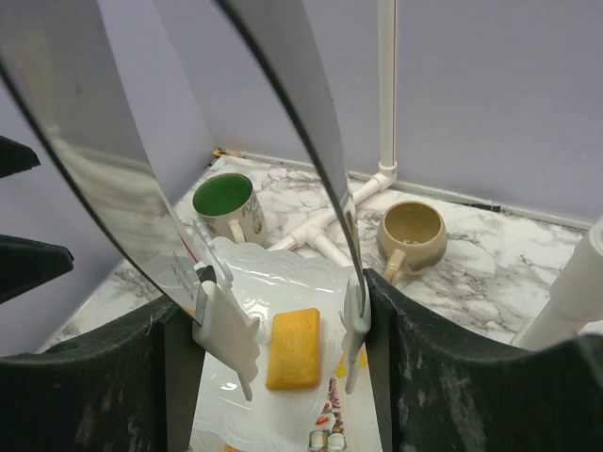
1. depth from camera for pixel <536, 259>
Answer in millimeters. Tell me briefly.
Pixel <536, 259> sits about 556 millimetres away.
2. Which of the yellow pastry located at <293, 347> or pixel <280, 272> is the shorter distance from the camera? Tell me briefly.
The yellow pastry located at <293, 347>.
3. How far is pixel <271, 401> from me, looking through this camera, in millimeters? Tell me briefly.
It's roughly 237 millimetres from the lens.
4. What distance separates pixel <439, 331> from the camera, in millimeters? Tell me briefly.
Roughly 79 millimetres from the viewpoint.
5. How far does pixel <128, 268> lie from the point of view of this shot, in millimeters? Tell me briefly.
That's 686 millimetres.
6. How far is pixel <566, 53> from where the picture was taken, in millimeters? Tell me briefly.
Estimated at 441 millimetres.
7. what's the real distance the yellow pastry located at <293, 347> to pixel <439, 331>
Answer in millimeters. Tell me briefly.
That's roughly 186 millimetres.
